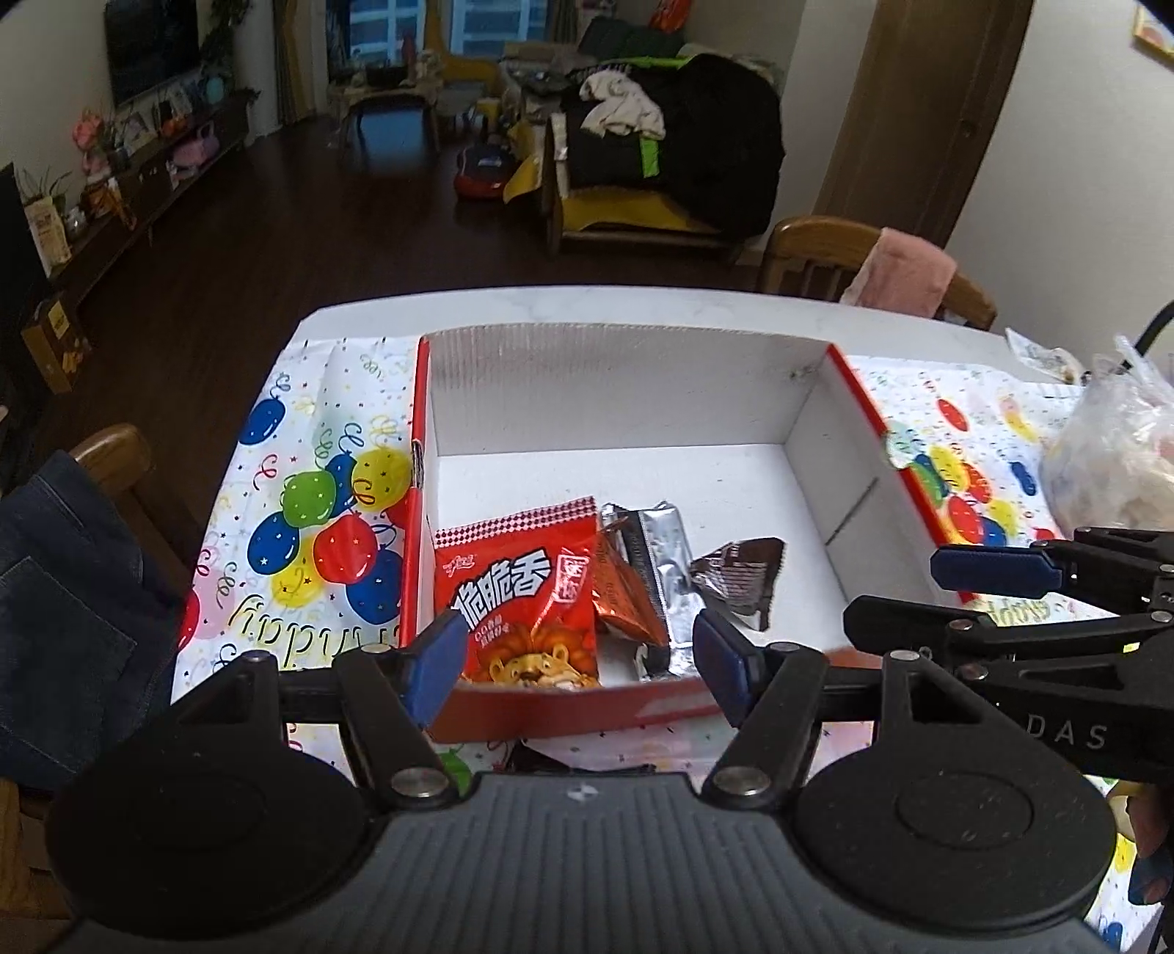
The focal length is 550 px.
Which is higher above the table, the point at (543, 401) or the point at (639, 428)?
point at (543, 401)
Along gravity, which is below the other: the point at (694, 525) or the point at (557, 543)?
point at (694, 525)
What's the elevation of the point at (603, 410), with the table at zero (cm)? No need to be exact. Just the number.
4
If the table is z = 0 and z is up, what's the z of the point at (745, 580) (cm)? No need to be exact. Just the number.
3
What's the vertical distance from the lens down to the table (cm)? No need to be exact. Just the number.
30
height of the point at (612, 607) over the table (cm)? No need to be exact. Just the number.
5
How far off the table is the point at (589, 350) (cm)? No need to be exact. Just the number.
9
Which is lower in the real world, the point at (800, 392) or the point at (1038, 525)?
point at (1038, 525)
